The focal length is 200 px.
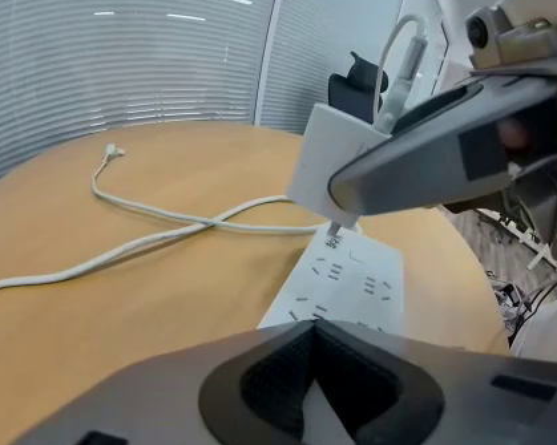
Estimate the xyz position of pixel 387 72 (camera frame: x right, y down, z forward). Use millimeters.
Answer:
(836, -1239, 1243)

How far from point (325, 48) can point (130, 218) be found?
1171mm

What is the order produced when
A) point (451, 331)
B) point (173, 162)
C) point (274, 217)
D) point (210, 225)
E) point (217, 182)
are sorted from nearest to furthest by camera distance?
point (451, 331)
point (210, 225)
point (274, 217)
point (217, 182)
point (173, 162)

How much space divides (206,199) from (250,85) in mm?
768

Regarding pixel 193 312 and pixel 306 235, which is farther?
pixel 306 235

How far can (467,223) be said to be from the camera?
74.59 inches

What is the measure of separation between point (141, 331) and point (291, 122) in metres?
1.101

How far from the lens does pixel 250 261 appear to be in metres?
0.160

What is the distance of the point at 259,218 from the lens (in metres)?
0.210

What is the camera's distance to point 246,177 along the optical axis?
291 mm

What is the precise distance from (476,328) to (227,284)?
211 millimetres

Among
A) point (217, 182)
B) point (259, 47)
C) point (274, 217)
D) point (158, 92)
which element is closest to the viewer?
point (274, 217)

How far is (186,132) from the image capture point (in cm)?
46.3

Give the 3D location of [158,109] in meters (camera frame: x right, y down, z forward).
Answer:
(-0.425, -0.385, 0.610)

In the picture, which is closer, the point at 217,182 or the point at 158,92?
the point at 217,182

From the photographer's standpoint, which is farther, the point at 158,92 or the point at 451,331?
the point at 158,92

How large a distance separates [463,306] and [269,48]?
100.7cm

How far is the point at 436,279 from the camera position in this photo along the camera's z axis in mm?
157

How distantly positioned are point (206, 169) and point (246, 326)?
0.247 metres

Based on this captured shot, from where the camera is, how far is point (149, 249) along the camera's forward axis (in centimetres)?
15.5

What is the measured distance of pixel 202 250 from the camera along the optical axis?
6.39 inches

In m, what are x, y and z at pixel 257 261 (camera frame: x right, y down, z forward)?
(-0.017, 0.031, 0.160)

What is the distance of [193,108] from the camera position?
2.242 ft
